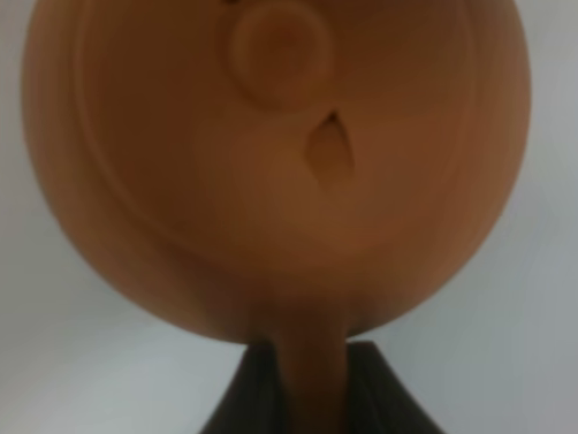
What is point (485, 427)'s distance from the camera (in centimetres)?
30.4

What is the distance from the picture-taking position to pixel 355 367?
10.5 centimetres

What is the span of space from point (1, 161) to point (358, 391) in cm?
11.5

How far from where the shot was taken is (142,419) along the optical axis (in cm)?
25.1

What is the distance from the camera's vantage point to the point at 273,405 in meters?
0.097

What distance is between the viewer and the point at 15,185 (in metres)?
0.175

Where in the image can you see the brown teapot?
[281, 175]

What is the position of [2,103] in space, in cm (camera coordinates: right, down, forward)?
(-6.8, -2.7, 16.3)

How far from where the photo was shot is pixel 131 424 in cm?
24.8

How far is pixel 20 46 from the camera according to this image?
15.8 cm

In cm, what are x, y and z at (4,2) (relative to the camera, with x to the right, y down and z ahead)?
(-6.3, -4.7, 15.3)

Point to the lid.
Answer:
[176,117]

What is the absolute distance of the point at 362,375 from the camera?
102mm
